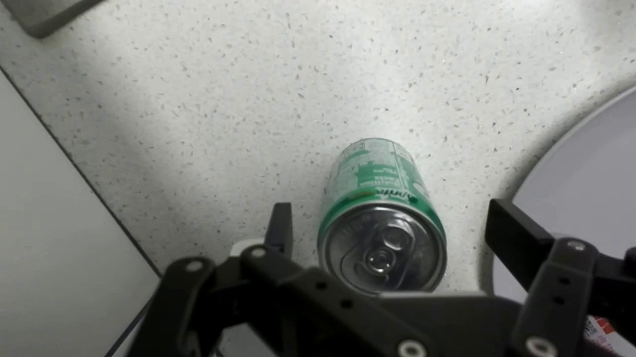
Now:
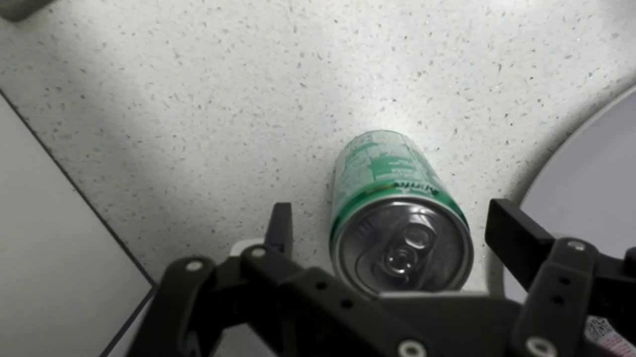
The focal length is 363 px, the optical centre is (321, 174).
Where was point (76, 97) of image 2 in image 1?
[93, 107]
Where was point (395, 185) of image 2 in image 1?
[376, 192]
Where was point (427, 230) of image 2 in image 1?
[404, 233]
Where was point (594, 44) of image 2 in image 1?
[577, 57]
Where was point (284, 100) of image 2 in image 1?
[283, 109]
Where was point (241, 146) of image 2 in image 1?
[244, 152]
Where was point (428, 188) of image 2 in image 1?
[405, 195]
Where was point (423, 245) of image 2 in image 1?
[400, 247]
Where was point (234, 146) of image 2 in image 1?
[237, 151]
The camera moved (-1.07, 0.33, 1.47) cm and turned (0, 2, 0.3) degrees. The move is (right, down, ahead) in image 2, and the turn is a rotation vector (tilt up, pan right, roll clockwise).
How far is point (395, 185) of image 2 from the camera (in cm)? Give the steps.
In image 1: (376, 192)
Lens distortion: small
Corrected for the turn = (376, 192) rotated by (0, -2, -0.3) degrees = (363, 192)
Parallax in x = 363 − 395 = -32 px
Pixels from centre = 363 − 321 = 42 px
Depth = (focal length × move right − pixels from centre × move ahead) ÷ parallax = (363 × (-1.07) − 42 × 1.47) ÷ (-32) = (-388.41 − 61.74) ÷ (-32) = -450.15 ÷ (-32) = 14.1 cm
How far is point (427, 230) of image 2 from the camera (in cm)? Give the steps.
In image 1: (404, 233)
Lens distortion: small
Corrected for the turn = (404, 233) rotated by (0, -2, -0.3) degrees = (391, 232)
Parallax in x = 391 − 427 = -36 px
Pixels from centre = 391 − 321 = 70 px
Depth = (focal length × move right − pixels from centre × move ahead) ÷ parallax = (363 × (-1.07) − 70 × 1.47) ÷ (-36) = (-388.41 − 102.9) ÷ (-36) = -491.31 ÷ (-36) = 13.6 cm
